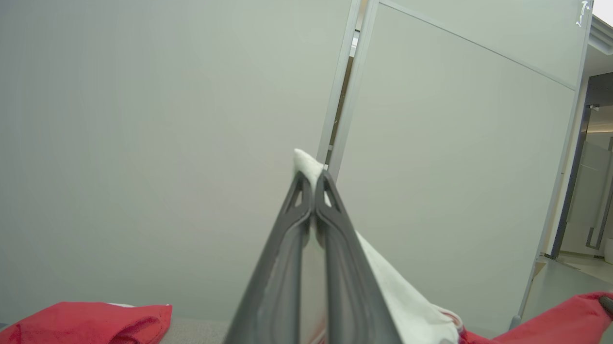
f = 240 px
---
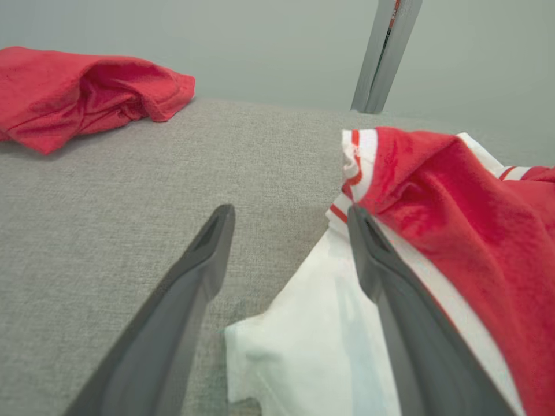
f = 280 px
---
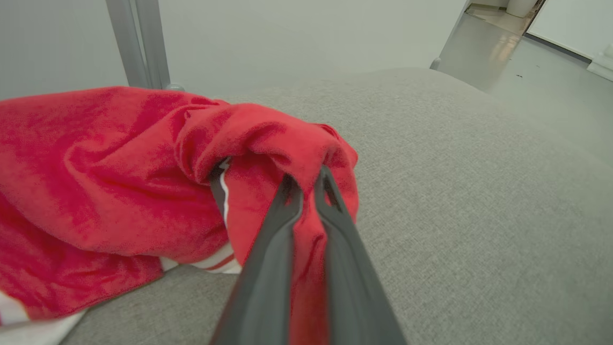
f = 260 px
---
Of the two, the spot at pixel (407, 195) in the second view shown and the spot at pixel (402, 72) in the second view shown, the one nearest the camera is the spot at pixel (407, 195) in the second view shown.
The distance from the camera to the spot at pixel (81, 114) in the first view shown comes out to 57.9cm.
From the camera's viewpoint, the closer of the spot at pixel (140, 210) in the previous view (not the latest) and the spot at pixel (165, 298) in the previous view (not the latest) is the spot at pixel (165, 298) in the previous view (not the latest).
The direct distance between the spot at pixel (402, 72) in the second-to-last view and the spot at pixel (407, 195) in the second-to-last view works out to 56.4cm.
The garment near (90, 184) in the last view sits 11.3cm from the camera.
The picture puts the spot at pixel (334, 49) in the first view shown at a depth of 68.1cm.
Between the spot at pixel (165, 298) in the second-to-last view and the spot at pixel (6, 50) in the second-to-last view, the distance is 29.7cm.
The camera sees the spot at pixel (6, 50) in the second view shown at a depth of 22.3cm.
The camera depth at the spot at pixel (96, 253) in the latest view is 12.5cm.
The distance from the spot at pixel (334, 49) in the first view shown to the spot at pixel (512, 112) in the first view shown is 70.8cm.
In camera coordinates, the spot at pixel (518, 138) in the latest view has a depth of 34.8cm.
